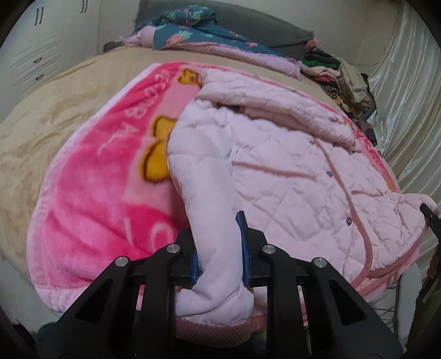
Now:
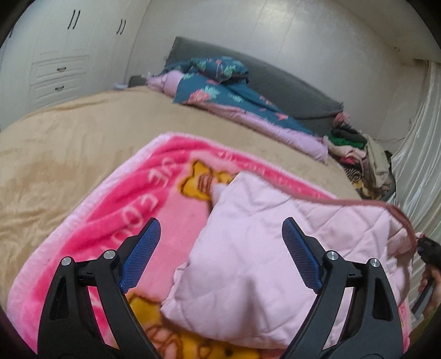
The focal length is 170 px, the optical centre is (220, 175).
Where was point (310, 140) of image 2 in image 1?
[281, 60]
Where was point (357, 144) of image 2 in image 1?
[330, 65]
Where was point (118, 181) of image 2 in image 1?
[134, 84]
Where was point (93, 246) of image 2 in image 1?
[128, 107]
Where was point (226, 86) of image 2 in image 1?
[197, 28]
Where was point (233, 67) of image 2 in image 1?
[200, 12]
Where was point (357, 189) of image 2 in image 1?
[338, 105]
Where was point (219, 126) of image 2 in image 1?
[197, 57]
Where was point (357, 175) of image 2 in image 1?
[334, 92]
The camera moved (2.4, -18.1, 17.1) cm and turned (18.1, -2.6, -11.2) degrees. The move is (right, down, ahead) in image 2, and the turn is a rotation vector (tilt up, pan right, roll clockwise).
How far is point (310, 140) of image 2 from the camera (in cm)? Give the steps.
In image 1: (281, 60)
Lens distortion: too large to triangulate
Depth by eye ≈ 110.1 cm
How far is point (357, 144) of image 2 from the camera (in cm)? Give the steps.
In image 1: (330, 65)
Lens distortion: too large to triangulate
Depth by eye ≈ 131.8 cm
